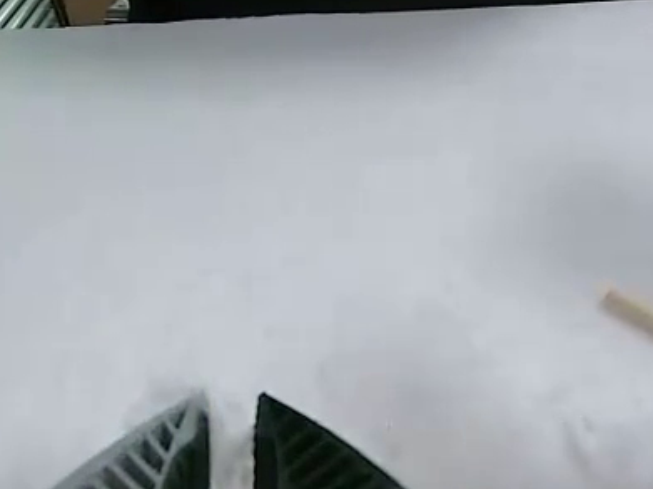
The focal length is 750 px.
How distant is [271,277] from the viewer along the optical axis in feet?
0.963

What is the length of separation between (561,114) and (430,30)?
0.106 meters

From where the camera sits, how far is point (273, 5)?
573mm

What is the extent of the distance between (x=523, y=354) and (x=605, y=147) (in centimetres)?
12.6

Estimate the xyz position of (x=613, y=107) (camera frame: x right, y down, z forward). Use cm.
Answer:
(13.1, -6.3, 36.4)

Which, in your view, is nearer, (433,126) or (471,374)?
(471,374)

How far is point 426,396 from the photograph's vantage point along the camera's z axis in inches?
9.78

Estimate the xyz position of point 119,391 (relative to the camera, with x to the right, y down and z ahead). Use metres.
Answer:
(-0.072, 0.051, 0.257)

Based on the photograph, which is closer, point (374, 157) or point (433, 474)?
point (433, 474)

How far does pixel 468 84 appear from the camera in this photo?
38.8 centimetres

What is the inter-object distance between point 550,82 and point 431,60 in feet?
0.202

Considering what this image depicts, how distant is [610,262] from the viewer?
28.9 centimetres

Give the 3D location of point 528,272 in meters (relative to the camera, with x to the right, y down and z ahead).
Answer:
(0.074, 0.011, 0.287)

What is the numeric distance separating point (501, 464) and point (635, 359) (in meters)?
0.061

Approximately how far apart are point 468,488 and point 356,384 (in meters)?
0.049

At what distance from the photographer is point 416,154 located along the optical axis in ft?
1.139

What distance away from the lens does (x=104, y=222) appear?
326 mm

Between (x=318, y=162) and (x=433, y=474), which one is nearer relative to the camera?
(x=433, y=474)

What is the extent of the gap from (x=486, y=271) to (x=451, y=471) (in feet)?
0.285

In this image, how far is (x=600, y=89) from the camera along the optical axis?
1.233ft

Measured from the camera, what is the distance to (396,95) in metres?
0.386

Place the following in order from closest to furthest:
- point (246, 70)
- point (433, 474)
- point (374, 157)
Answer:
point (433, 474) → point (374, 157) → point (246, 70)

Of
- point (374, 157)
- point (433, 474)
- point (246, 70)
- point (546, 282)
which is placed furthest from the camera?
point (246, 70)
